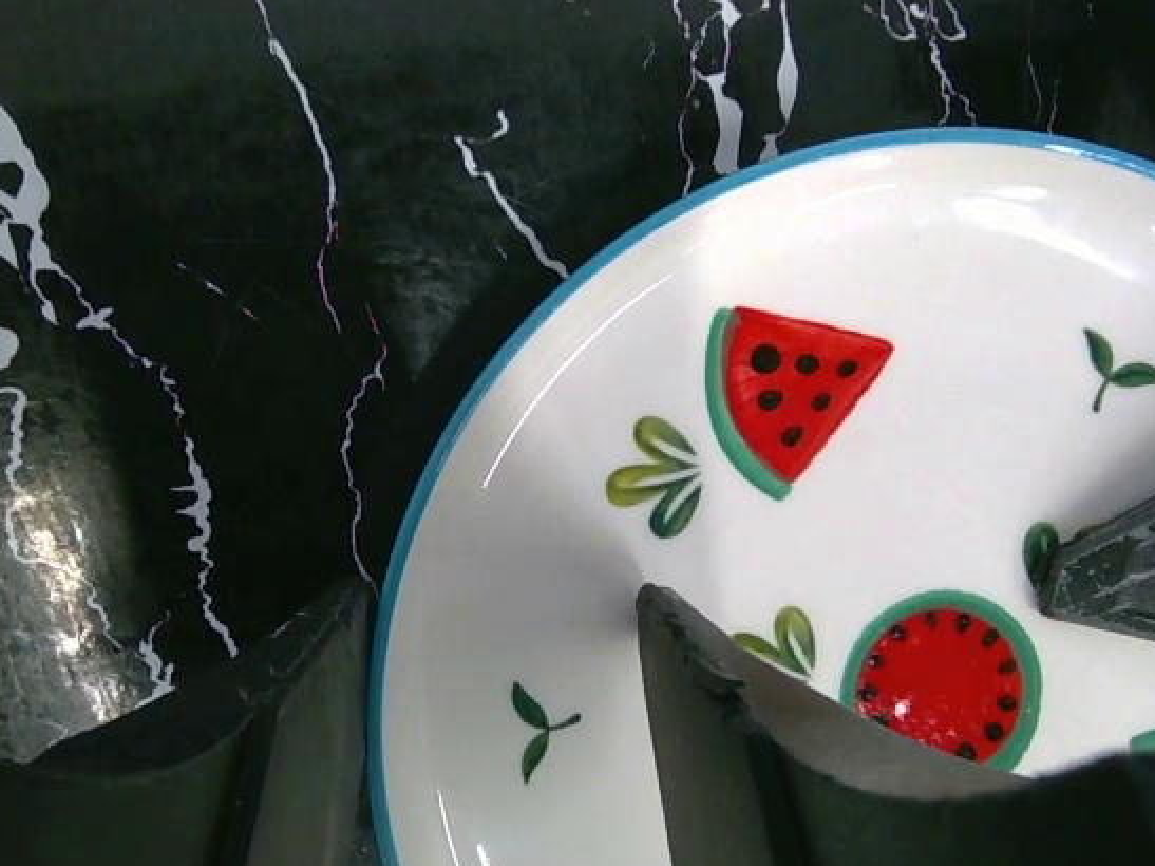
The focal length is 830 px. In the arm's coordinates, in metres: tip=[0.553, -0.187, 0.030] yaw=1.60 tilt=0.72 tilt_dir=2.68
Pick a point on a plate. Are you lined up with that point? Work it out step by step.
Plate: pixel (826, 406)
Where the gripper would land if lowered vertically: (516, 600)
Error right in the picture ≈ 0.060 m
Error up in the picture ≈ 0.034 m
Picture right, in the arm's axes = (cos(yaw), sin(yaw)) = (cos(1.60), sin(1.60)) = (-0.029, 1.000)
Picture up, in the arm's axes = (-sin(yaw), cos(yaw)) = (-1.000, -0.029)
Move = error right × picture right + error up × picture up = 0.060 × (-0.029, 1.000) + 0.034 × (-1.000, -0.029) = (-0.036, 0.059) m
Target = tip + move = (0.553, -0.187) + (-0.036, 0.059) = (0.517, -0.128) m
Length of the move = √((-0.036)² + 0.059²) = 0.069 m
Lined up (within 0.02 m)? 0.069 ≥ 0.02, so no
